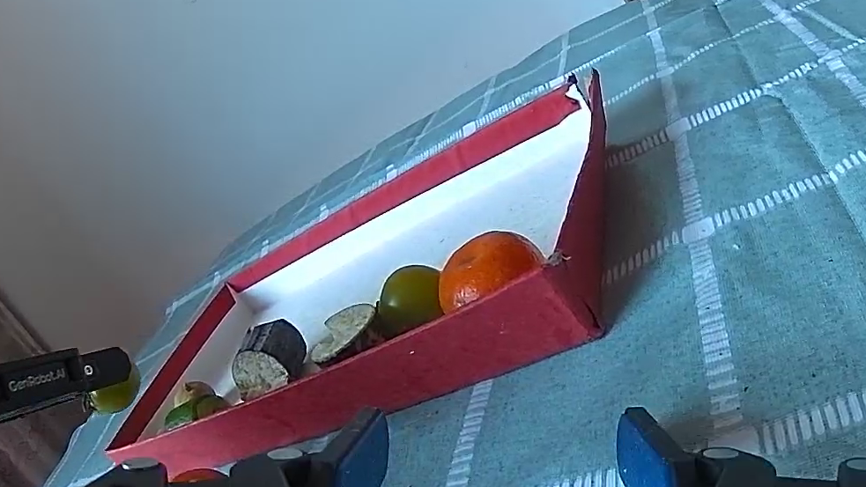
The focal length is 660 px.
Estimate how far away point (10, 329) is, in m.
1.02
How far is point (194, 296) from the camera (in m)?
0.74
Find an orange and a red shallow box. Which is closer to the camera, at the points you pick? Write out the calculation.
Orange: pixel (492, 260), depth: about 25.1 cm
Red shallow box: pixel (527, 172), depth: about 39.0 cm
Compare the depths: 25.1 < 39.0
Closer: orange
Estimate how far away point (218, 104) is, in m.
0.95
